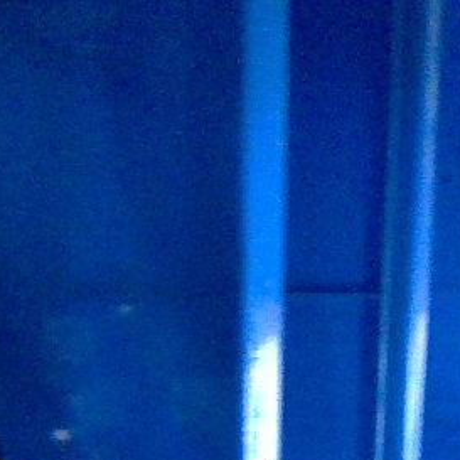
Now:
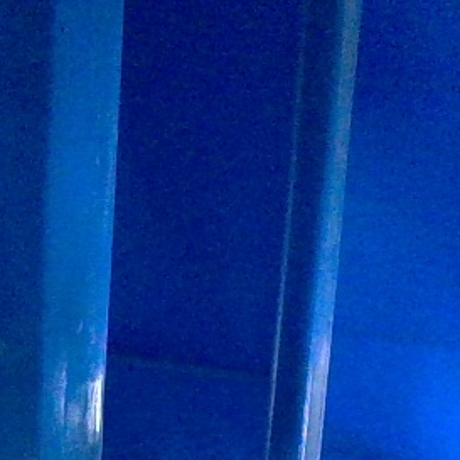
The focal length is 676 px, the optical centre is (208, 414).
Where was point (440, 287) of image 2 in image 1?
out of view
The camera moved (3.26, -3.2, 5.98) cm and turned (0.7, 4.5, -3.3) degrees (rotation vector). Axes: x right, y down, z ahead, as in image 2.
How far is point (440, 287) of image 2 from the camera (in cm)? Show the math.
Match in image 1: out of view, so can't triangulate
Estimated depth ≈ 47.9 cm
